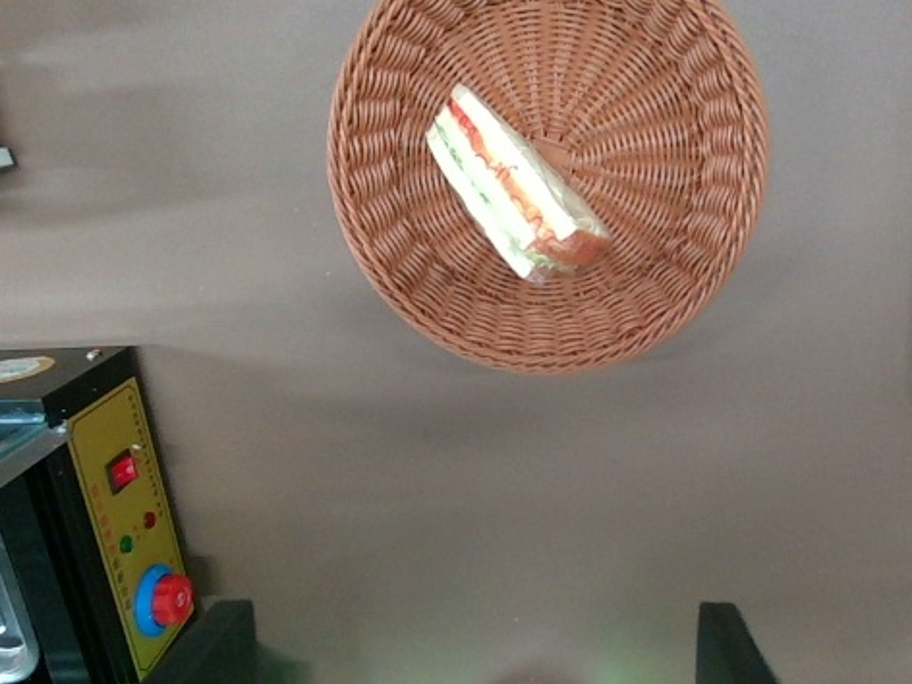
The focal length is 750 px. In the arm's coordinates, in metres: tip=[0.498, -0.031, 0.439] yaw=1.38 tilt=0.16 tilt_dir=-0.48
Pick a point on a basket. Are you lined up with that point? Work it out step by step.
Basket: at (679, 277)
Spot straight below the gripper: (545, 260)
Offset right in the picture ≈ 0.098 m
Offset up in the picture ≈ -0.007 m
Picture right, in the arm's axes = (cos(yaw), sin(yaw)) = (cos(1.38), sin(1.38)) = (0.190, 0.982)
Picture up, in the arm's axes = (-sin(yaw), cos(yaw)) = (-0.982, 0.190)
Move = offset right × picture right + offset up × picture up = 0.098 × (0.190, 0.982) + (-0.007) × (-0.982, 0.190) = (0.025, 0.095) m
New position = tip + move = (0.498, -0.031) + (0.025, 0.095) = (0.523, 0.064) m
Length of the move = √(0.025² + 0.095²) = 0.098 m
Lined up (within 0.02 m)? 0.098 ≥ 0.02, so no
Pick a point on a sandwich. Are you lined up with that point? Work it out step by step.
Sandwich: at (511, 182)
Spot straight below the gripper: (545, 260)
Offset right in the picture ≈ -0.018 m
Offset up in the picture ≈ 0.066 m
Picture right, in the arm's axes = (cos(yaw), sin(yaw)) = (cos(1.38), sin(1.38)) = (0.190, 0.982)
Picture up, in the arm's axes = (-sin(yaw), cos(yaw)) = (-0.982, 0.190)
Move = offset right × picture right + offset up × picture up = -0.018 × (0.190, 0.982) + 0.066 × (-0.982, 0.190) = (-0.068, -0.005) m
New position = tip + move = (0.498, -0.031) + (-0.068, -0.005) = (0.430, -0.036) m
Length of the move = √((-0.068)² + (-0.005)²) = 0.068 m
Lined up (within 0.02 m)? 0.068 ≥ 0.02, so no
